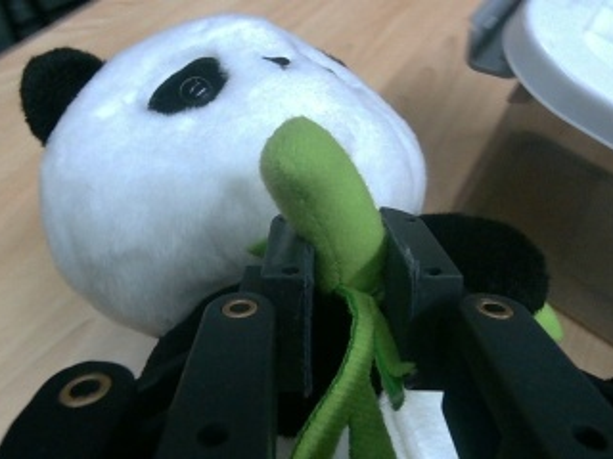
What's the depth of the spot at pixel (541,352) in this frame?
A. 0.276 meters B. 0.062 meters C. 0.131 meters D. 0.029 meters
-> B. 0.062 meters
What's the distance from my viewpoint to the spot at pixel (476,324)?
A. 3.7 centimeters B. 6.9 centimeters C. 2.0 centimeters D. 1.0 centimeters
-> B. 6.9 centimeters
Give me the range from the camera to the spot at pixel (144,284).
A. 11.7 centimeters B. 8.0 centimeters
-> A. 11.7 centimeters
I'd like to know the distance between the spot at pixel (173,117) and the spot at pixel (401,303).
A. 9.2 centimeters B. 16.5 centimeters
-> A. 9.2 centimeters
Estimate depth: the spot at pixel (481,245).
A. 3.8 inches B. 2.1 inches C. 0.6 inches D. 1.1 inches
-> A. 3.8 inches
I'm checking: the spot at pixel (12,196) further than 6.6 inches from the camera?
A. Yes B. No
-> A. Yes
